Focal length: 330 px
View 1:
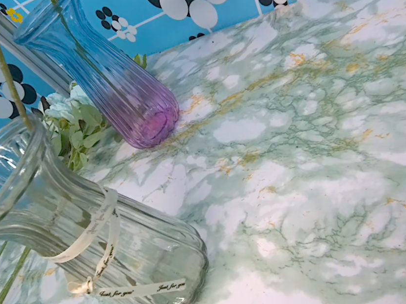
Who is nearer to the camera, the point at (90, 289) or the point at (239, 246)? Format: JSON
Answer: {"result": "point at (90, 289)"}
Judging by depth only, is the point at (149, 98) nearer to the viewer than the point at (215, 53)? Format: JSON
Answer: {"result": true}
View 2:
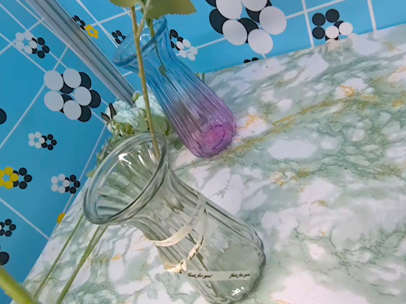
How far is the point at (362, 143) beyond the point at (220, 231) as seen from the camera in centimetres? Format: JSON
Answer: {"result_cm": 9}
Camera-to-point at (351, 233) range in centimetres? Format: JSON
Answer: {"result_cm": 37}
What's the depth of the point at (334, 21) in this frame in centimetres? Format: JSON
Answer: {"result_cm": 59}
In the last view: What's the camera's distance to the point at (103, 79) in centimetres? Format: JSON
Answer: {"result_cm": 98}
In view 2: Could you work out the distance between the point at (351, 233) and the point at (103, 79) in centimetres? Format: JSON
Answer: {"result_cm": 81}
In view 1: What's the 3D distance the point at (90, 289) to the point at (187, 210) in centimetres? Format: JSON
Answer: {"result_cm": 17}
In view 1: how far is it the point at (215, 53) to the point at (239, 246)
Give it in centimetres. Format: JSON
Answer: {"result_cm": 36}
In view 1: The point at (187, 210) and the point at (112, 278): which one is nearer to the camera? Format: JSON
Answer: {"result": "point at (112, 278)"}
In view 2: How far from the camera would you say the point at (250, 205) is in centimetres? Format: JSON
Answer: {"result_cm": 49}
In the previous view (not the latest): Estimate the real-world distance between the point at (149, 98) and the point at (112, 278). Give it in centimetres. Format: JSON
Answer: {"result_cm": 29}
